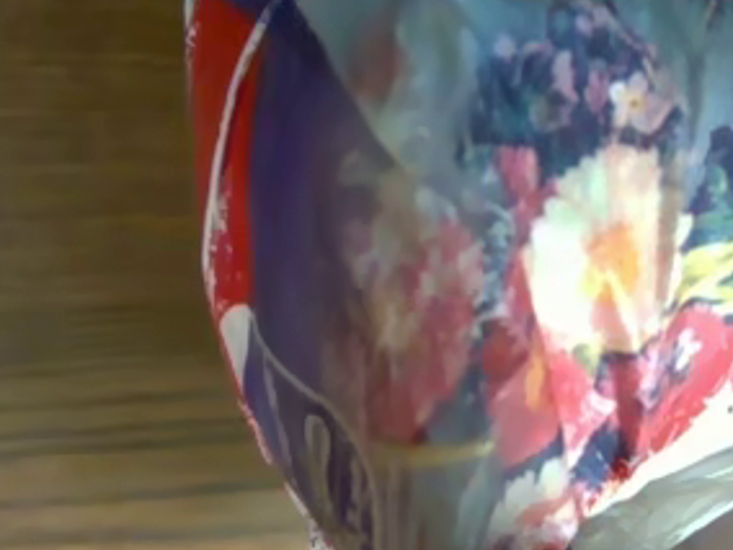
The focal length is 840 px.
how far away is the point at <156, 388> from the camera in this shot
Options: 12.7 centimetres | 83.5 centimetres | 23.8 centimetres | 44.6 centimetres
12.7 centimetres
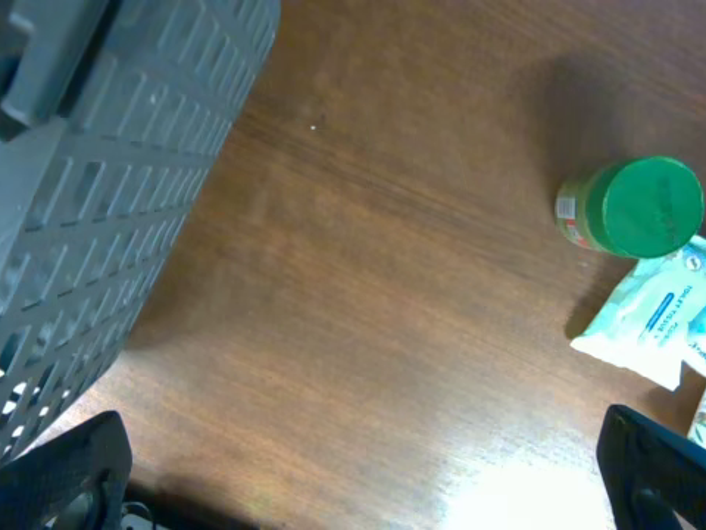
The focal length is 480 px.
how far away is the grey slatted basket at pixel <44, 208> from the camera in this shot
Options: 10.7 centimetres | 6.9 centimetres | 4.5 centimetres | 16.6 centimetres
16.6 centimetres
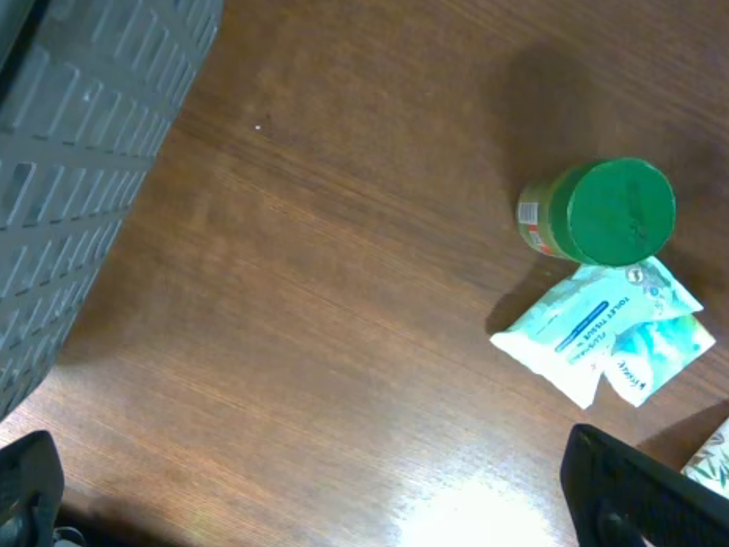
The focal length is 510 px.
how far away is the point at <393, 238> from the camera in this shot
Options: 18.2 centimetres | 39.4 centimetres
39.4 centimetres
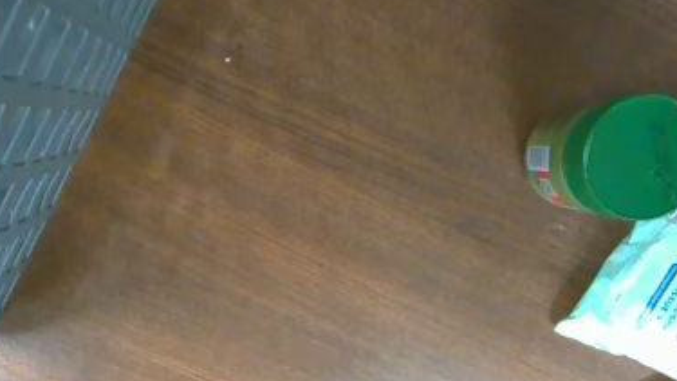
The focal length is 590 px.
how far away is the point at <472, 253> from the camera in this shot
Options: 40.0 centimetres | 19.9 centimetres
40.0 centimetres
